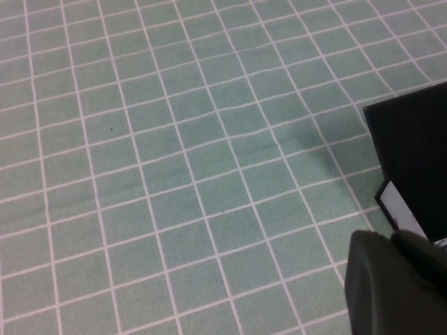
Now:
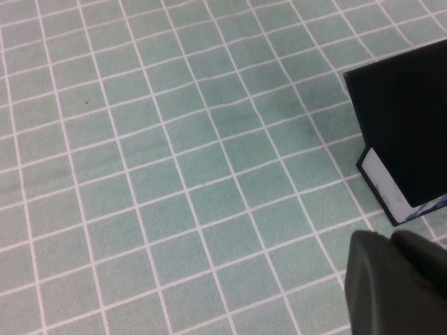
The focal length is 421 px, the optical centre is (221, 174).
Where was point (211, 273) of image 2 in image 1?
[228, 302]
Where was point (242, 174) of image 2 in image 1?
[260, 203]
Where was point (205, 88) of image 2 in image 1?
[226, 118]
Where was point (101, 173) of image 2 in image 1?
[123, 198]
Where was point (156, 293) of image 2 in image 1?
[174, 320]
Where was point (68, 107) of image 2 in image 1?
[93, 133]
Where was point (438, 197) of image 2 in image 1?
out of view
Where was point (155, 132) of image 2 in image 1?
[176, 160]
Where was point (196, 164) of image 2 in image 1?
[216, 192]
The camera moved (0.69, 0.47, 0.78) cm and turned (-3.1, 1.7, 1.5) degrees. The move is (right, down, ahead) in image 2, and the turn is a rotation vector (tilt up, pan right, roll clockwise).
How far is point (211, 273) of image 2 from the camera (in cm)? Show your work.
Same point in image 1: (228, 302)
Lens distortion: small
Without the rotation = (228, 302) rotated by (3.1, -1.7, -1.5) degrees = (218, 277)
Parallax in x = 218 - 211 = 7 px, too small to triangulate
Depth by eye: about 35.5 cm
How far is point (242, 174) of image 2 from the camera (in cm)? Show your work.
Same point in image 1: (260, 203)
Lens distortion: small
Without the rotation = (260, 203) rotated by (3.1, -1.7, -1.5) degrees = (248, 179)
Parallax in x = 248 - 242 = 6 px, too small to triangulate
Depth by eye: about 39.7 cm
